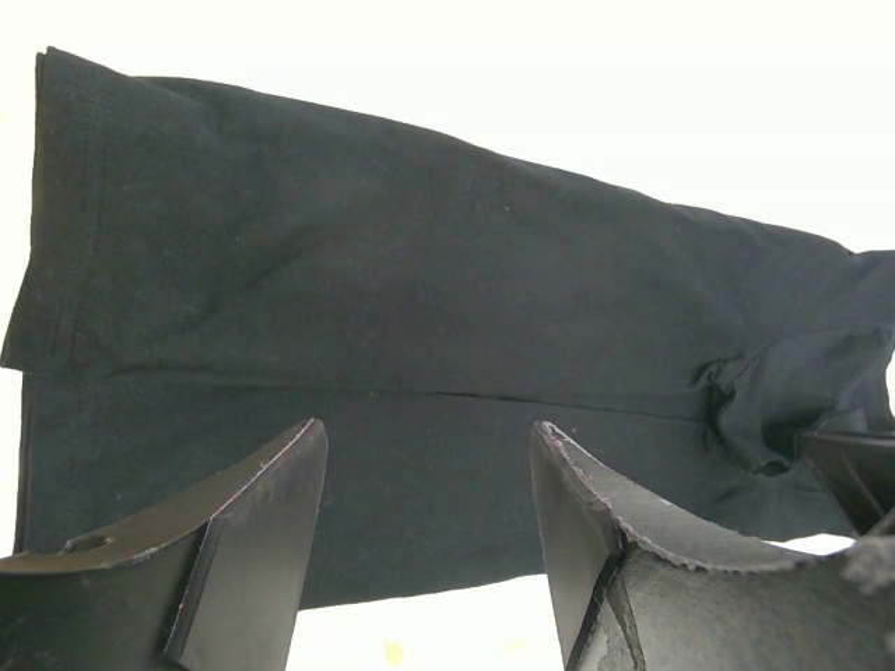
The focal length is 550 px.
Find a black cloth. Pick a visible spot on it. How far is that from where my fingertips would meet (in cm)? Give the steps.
Where the fingertips would meet: at (426, 430), depth ≈ 14.8 cm
Black cloth: at (256, 262), depth ≈ 24.0 cm
Forward = object depth - fingertip depth = 24.0 - 14.8 = 9.2 cm
Right of the fingertips ≈ -8.0 cm
Down from the fingertips ≈ -5.9 cm
Distance = √(forward² + right² + down²) = √(9.2² + (-8.0)² + (-5.9)²) = 13.5 cm
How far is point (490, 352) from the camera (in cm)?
30.6
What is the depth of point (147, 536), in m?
0.072
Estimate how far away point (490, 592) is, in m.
0.327
